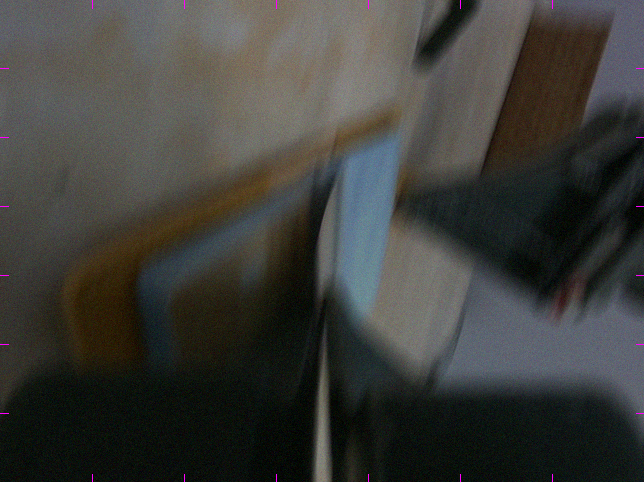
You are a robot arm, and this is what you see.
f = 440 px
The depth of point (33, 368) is 7.8 centimeters.
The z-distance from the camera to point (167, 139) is 8.9 centimeters.
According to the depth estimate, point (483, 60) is 32.6 centimeters from the camera.
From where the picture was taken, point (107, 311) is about 8.0 centimeters away.
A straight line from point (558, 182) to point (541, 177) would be 0.9 centimeters long.
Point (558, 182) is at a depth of 20.2 centimeters.
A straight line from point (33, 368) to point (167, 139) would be 5.0 centimeters long.
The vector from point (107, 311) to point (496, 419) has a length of 7.2 centimeters.
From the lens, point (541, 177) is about 20.1 centimeters away.
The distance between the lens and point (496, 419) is 3.2 centimeters.
